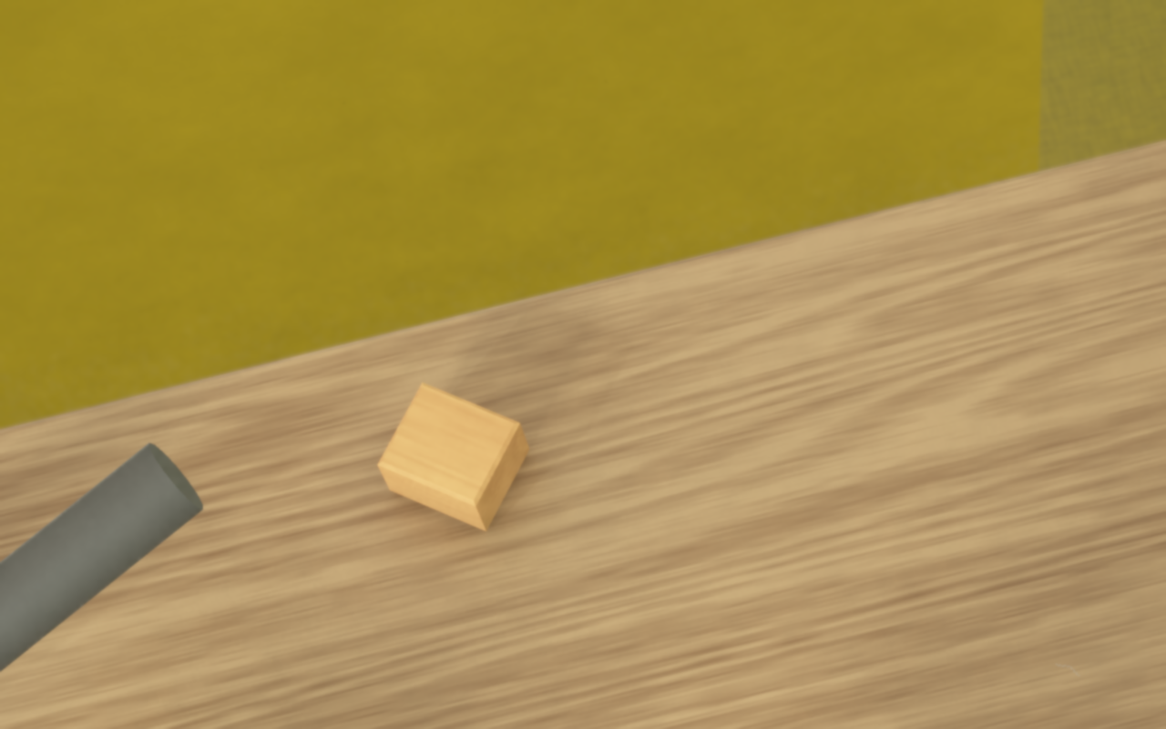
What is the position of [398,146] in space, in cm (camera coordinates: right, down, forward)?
(-8.7, -10.2, 142.4)

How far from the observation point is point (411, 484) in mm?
822

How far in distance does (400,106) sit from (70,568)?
649 millimetres

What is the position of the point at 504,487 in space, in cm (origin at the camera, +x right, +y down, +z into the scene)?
(-2.2, 3.3, 82.9)

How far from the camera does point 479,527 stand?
2.717ft

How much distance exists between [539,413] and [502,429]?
0.084 feet

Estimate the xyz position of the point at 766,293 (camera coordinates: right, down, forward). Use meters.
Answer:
(0.051, -0.020, 0.849)

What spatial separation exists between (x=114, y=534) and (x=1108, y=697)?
26.0 cm

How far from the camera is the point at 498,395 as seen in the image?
2.776 ft

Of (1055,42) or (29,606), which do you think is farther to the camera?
(1055,42)

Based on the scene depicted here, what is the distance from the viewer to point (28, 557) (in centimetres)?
76.9

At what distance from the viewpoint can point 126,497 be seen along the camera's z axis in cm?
76.6

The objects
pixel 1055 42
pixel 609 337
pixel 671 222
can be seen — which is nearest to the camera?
pixel 609 337

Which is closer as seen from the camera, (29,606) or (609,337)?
(29,606)

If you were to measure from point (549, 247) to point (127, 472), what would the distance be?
78.9cm

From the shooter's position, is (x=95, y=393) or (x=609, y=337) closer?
(x=609, y=337)

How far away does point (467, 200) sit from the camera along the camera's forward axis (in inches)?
58.45

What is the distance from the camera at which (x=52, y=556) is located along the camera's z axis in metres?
0.77

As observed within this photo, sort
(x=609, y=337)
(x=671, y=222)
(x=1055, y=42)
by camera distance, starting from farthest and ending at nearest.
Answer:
1. (x=1055, y=42)
2. (x=671, y=222)
3. (x=609, y=337)

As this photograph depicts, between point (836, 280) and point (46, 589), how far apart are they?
0.24 meters

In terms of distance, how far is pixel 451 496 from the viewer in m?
0.81

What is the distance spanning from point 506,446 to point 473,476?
0.041 ft

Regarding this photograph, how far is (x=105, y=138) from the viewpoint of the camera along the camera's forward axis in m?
1.36
